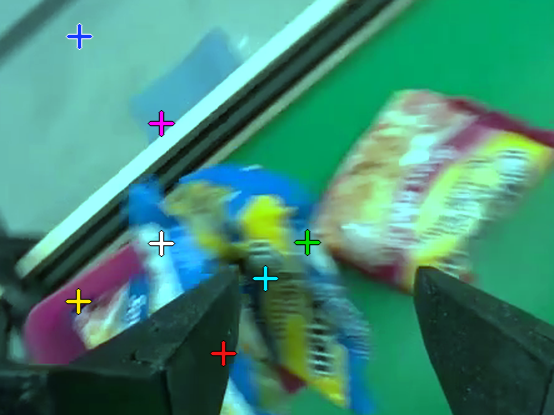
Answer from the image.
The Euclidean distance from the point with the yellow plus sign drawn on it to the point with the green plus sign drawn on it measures 181 mm.
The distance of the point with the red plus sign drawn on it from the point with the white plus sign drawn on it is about 117 mm.
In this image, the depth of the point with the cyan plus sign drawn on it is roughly 190 mm.
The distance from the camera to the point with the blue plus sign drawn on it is 1326 mm.
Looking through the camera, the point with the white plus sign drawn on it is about 195 mm away.
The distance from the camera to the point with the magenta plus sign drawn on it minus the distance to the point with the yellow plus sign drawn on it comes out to 965 mm.
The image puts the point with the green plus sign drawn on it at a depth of 182 mm.
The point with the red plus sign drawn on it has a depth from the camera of 87 mm.
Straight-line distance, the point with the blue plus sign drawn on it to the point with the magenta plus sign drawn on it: 418 mm.
